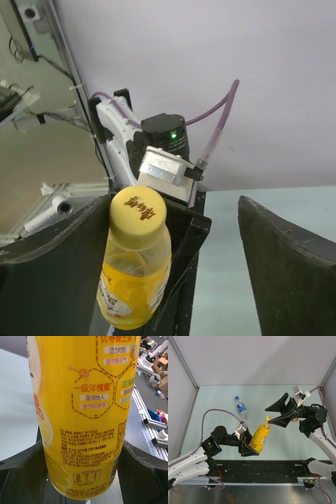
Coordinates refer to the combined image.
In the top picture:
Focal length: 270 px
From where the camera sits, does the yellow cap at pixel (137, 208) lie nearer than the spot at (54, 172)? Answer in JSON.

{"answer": true}

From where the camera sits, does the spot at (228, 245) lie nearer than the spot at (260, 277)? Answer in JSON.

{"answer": false}

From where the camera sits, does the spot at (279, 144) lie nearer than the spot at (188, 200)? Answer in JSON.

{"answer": false}

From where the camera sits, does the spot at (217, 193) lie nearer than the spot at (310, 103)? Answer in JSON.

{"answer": false}

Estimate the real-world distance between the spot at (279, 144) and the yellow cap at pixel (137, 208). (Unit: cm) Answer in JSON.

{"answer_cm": 75.9}

